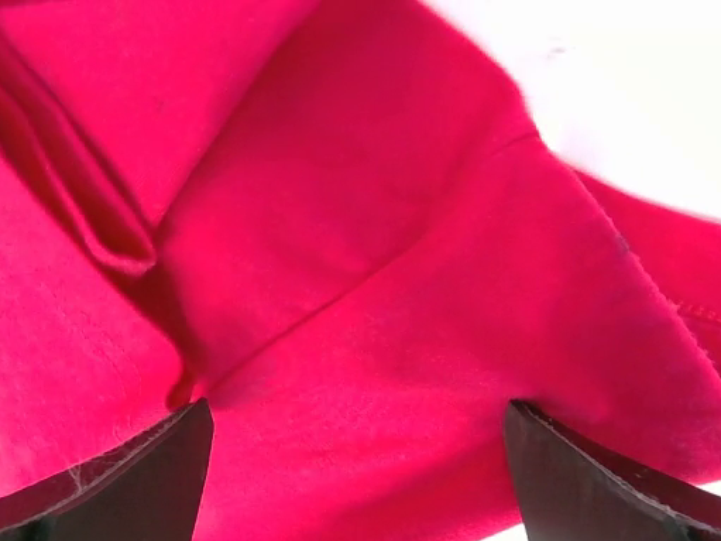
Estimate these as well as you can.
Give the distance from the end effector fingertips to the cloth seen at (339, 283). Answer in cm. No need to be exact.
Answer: Approx. 4 cm.
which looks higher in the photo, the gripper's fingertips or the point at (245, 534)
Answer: The gripper's fingertips.
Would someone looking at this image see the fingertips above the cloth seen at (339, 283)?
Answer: No.
